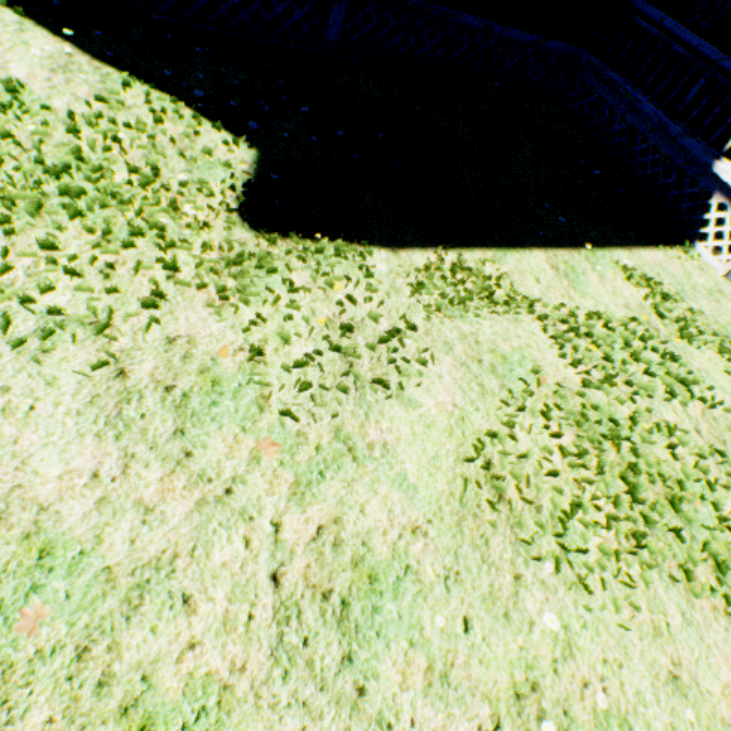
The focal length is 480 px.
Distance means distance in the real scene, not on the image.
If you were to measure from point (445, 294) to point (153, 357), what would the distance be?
2.80m

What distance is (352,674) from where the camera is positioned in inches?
93.5

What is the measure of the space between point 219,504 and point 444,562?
136cm

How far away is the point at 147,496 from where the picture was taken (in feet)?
8.30

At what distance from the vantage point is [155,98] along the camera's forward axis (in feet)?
16.1

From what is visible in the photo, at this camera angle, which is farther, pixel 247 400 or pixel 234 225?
pixel 234 225

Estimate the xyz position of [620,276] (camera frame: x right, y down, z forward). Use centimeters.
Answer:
(336, -117, 634)

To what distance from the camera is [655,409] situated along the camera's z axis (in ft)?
14.4

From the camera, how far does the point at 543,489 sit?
134 inches

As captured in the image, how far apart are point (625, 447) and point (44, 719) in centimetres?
404

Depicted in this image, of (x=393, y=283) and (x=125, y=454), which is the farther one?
(x=393, y=283)

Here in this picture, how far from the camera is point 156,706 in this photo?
205 cm

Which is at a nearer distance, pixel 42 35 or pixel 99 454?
pixel 99 454

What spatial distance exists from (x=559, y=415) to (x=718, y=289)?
5060mm

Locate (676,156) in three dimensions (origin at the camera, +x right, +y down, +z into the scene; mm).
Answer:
(5075, -3413, 7867)

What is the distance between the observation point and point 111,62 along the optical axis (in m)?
5.08

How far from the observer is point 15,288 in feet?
9.83

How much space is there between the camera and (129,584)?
7.44 ft

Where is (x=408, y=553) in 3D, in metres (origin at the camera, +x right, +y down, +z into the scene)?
(0.25, 1.10, 2.81)

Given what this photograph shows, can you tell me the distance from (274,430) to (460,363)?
70.4 inches

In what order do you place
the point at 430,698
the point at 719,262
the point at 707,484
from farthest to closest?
the point at 719,262, the point at 707,484, the point at 430,698

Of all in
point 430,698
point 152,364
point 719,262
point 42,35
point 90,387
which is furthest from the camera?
point 719,262

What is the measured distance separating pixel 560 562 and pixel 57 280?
370 cm
